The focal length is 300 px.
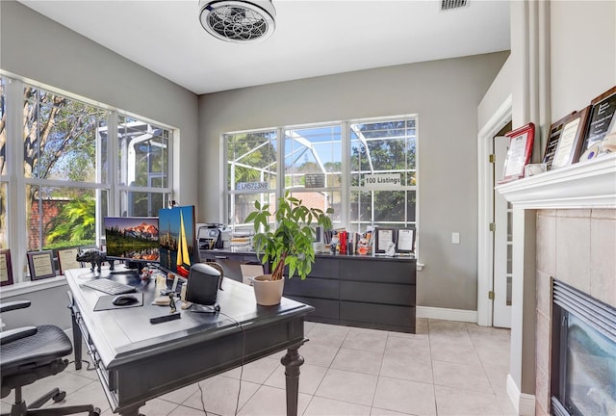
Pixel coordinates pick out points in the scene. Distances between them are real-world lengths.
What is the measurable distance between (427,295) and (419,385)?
1.52 m

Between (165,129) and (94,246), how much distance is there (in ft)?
5.94

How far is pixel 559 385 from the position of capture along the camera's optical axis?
1.61 m

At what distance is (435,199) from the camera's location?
139 inches

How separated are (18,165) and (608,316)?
4.03 m

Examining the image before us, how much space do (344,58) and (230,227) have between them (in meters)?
2.71

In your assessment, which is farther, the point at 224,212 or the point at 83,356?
the point at 224,212

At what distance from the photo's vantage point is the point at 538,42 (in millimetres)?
1785

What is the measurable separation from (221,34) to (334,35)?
4.30 feet

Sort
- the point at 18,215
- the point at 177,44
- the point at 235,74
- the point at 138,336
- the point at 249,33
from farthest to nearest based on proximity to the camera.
the point at 235,74, the point at 177,44, the point at 18,215, the point at 249,33, the point at 138,336

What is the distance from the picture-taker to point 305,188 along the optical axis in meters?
4.14

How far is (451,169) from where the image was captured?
3484 millimetres

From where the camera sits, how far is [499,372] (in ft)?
7.80

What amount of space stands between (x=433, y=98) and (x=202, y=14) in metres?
2.68

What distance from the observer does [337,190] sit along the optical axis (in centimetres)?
399

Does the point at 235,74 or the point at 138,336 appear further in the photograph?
the point at 235,74

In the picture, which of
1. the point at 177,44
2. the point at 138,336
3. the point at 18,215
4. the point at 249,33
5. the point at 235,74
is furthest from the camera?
the point at 235,74

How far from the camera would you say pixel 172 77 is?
399 centimetres

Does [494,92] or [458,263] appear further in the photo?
[458,263]

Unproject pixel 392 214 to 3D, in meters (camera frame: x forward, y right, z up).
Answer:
(3.77, 1.05, -0.08)

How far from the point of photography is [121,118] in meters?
3.54

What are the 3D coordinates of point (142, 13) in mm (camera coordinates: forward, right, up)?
(2670, -1462, 1726)

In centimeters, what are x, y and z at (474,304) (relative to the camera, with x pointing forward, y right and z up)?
(342, 188, -110)
